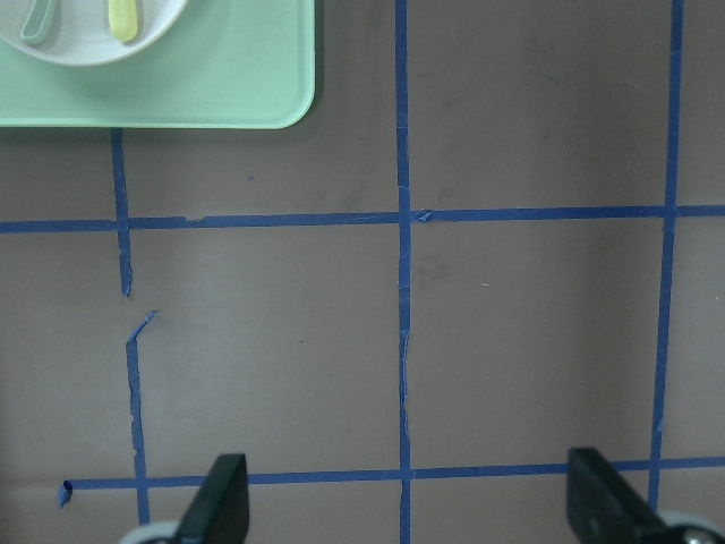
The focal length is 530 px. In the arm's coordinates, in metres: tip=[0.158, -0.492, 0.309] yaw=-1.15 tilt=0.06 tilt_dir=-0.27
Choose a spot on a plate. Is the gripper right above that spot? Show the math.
Plate: pixel (79, 39)
Where the gripper would land: (369, 317)
Error right in the picture: about -0.233 m
Error up in the picture: about 0.240 m
Picture right, in the arm's axes = (cos(yaw), sin(yaw)) = (cos(-1.15), sin(-1.15)) = (0.408, -0.913)
Picture up, in the arm's axes = (-sin(yaw), cos(yaw)) = (0.913, 0.408)
Move = error right * picture right + error up * picture up = -0.233 * (0.408, -0.913) + 0.240 * (0.913, 0.408) = (0.124, 0.311) m
New position = tip + move = (0.158, -0.492) + (0.124, 0.311) = (0.282, -0.181) m
Length of the move = sqrt(0.124^2 + 0.311^2) = 0.335 m
Lined up (within 0.02 m)? 0.335 >= 0.02, so no
